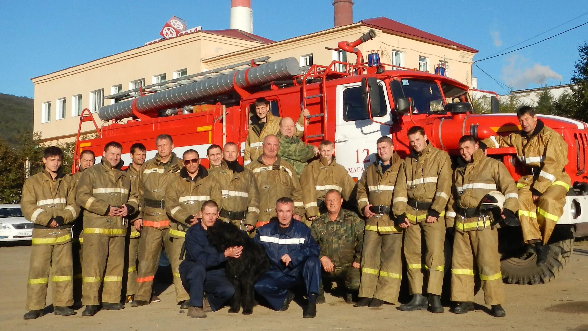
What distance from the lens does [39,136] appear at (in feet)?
85.7

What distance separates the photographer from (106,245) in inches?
273

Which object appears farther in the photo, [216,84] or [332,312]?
[216,84]

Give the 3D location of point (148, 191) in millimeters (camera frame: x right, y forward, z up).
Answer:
(-1807, 7520, -323)

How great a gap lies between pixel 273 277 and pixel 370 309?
1.11 m

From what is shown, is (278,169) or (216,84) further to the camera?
(216,84)

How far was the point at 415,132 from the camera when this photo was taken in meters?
6.57

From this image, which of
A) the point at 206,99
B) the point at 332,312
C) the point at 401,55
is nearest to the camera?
the point at 332,312

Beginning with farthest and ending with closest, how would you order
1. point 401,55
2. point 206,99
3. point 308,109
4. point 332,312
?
1. point 401,55
2. point 206,99
3. point 308,109
4. point 332,312

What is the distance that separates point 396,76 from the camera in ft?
26.0

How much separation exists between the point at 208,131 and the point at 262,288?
3418mm

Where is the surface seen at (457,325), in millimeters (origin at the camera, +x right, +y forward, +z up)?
(1539, 5695, -1511)

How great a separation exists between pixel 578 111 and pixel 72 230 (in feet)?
45.3

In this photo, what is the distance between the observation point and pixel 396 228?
22.1 feet

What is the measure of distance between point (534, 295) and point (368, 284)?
1.99m

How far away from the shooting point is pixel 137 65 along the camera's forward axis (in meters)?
29.5

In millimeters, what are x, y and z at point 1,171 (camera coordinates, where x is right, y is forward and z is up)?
(-10852, 22438, -215)

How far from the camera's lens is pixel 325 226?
7.21 meters

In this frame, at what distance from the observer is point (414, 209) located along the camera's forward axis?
655cm

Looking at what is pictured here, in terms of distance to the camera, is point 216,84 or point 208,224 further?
point 216,84

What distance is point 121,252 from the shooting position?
7.08m

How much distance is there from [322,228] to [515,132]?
8.25 ft

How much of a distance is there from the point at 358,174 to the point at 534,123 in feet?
7.27
